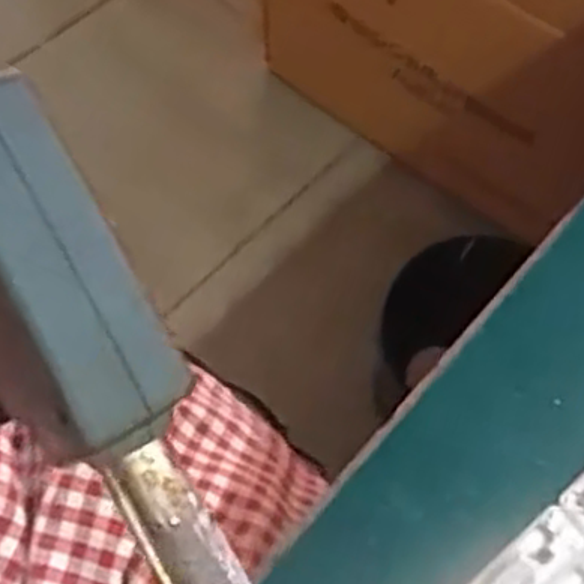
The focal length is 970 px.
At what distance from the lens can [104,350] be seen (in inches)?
7.88

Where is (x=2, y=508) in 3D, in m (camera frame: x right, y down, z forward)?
(-0.097, 0.071, 0.358)

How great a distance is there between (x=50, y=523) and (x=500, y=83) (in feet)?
2.285

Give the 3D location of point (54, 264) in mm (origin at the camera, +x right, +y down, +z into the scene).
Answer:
(-47, -6, 200)

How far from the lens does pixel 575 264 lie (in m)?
0.333

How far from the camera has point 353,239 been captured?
120.2 centimetres

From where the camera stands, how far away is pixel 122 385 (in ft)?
0.658

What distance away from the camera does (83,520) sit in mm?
358

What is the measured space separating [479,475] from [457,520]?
16mm

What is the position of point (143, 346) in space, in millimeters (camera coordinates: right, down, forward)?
(-29, 10, 203)

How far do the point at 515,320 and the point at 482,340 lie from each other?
0.043ft

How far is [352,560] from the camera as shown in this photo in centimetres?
29.5

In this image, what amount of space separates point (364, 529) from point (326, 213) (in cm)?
95.4

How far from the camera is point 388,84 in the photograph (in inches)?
42.49

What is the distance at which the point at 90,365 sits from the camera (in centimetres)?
19.8

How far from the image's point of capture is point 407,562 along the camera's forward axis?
0.962 ft
